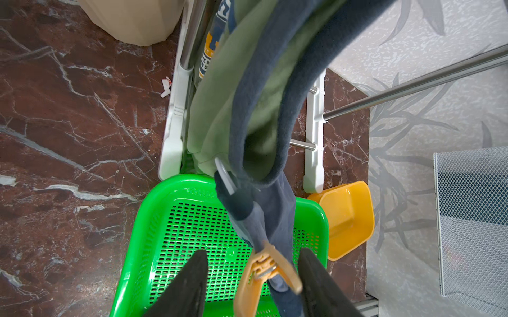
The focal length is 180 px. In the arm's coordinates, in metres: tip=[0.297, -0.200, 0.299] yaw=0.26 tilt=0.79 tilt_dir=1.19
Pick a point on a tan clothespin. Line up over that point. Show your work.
Tan clothespin: at (264, 274)
Where the gripper would land: (175, 204)
Error right in the picture ≈ 0.011 m
Error up in the picture ≈ -0.012 m
Picture right, in the arm's axes = (cos(yaw), sin(yaw)) = (cos(0.26), sin(0.26)) = (0.966, 0.257)
Picture up, in the arm's axes = (-sin(yaw), cos(yaw)) = (-0.257, 0.966)
Move = error right × picture right + error up × picture up = 0.011 × (0.966, 0.257) + (-0.012) × (-0.257, 0.966) = (0.014, -0.009) m
New position = tip + move = (0.297, -0.200) + (0.014, -0.009) = (0.311, -0.209) m
Length of the move = √(0.014² + (-0.009)²) = 0.017 m
Lined up before the move (within 0.02 m)? 0.017 < 0.02, so yes
